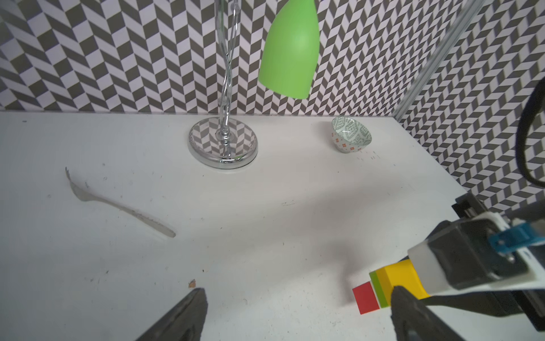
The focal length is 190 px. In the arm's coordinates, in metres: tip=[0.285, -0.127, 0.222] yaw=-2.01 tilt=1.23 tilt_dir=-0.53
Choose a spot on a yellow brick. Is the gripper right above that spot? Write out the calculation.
Yellow brick: pixel (398, 274)
Going straight down, the gripper lands at: (246, 336)
Gap right in the picture ~ 0.132 m
Gap up in the picture ~ 0.038 m
Picture right, in the arm's axes = (cos(yaw), sin(yaw)) = (cos(-2.01), sin(-2.01)) = (-0.425, -0.905)
Picture up, in the arm's axes = (-sin(yaw), cos(yaw)) = (0.905, -0.425)
Move = gap right * picture right + gap up * picture up = 0.132 * (-0.425, -0.905) + 0.038 * (0.905, -0.425) = (-0.022, -0.136) m
Target = tip + move = (0.285, -0.127) + (-0.022, -0.136) = (0.263, -0.263) m
Length of the move = sqrt((-0.022)**2 + (-0.136)**2) = 0.138 m
Lined up (within 0.02 m)? 0.138 >= 0.02, so no
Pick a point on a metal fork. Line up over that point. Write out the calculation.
Metal fork: pixel (82, 194)
Going straight down, the gripper lands at: (246, 336)
Gap right in the picture ~ -0.262 m
Gap up in the picture ~ 0.149 m
Picture right, in the arm's axes = (cos(yaw), sin(yaw)) = (cos(-2.01), sin(-2.01)) = (-0.425, -0.905)
Picture up, in the arm's axes = (-sin(yaw), cos(yaw)) = (0.905, -0.425)
Move = gap right * picture right + gap up * picture up = -0.262 * (-0.425, -0.905) + 0.149 * (0.905, -0.425) = (0.246, 0.174) m
Target = tip + move = (0.285, -0.127) + (0.246, 0.174) = (0.531, 0.047) m
Length of the move = sqrt(0.246**2 + 0.174**2) = 0.301 m
Lined up already (within 0.02 m)? 0.301 >= 0.02, so no
